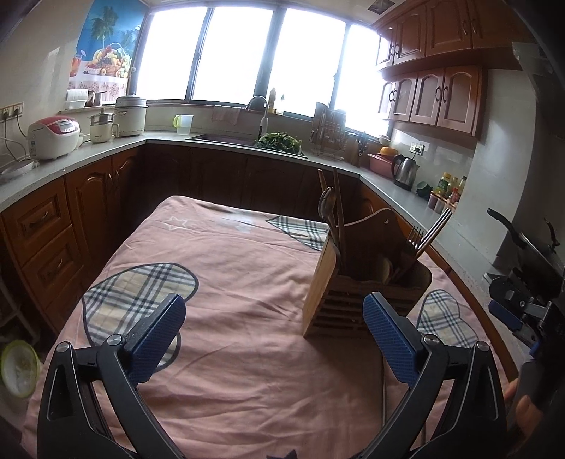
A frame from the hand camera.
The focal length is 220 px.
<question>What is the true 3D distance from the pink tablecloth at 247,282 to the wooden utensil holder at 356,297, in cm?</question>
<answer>Roughly 18.1cm in a straight line.</answer>
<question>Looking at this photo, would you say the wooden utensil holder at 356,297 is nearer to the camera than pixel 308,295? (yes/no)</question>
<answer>yes</answer>
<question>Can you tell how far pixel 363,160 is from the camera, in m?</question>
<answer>Around 1.626m.</answer>
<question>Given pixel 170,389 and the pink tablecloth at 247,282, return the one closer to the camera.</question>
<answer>Pixel 170,389 is closest.</answer>
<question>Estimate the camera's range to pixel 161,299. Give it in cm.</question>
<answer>I'd say 27.5cm.</answer>
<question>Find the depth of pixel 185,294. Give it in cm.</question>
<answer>It's 29.5cm away.</answer>
